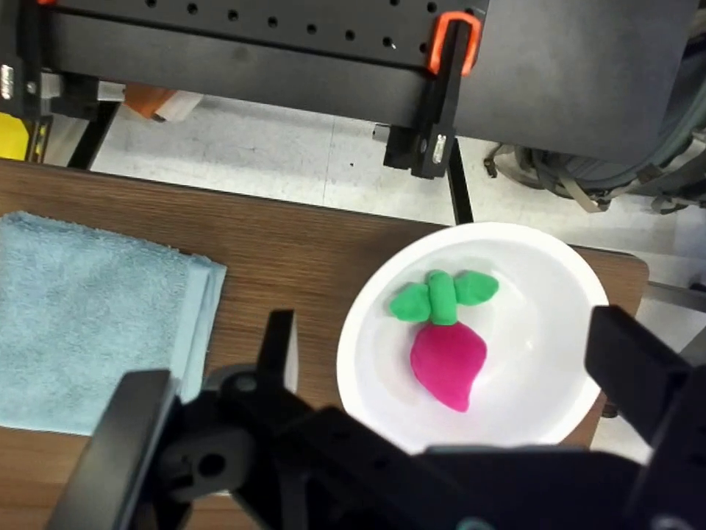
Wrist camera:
| the spot at pixel (98, 336) camera distance | 419 mm |
| the spot at pixel (220, 203) range from camera | 429 mm |
| more distant: the spot at pixel (196, 183) or the spot at pixel (231, 294) | the spot at pixel (196, 183) |
| 3D dist the spot at pixel (98, 336) to the spot at pixel (196, 183) | 777 mm |
| viewer distance to the spot at pixel (508, 258) | 443 mm |
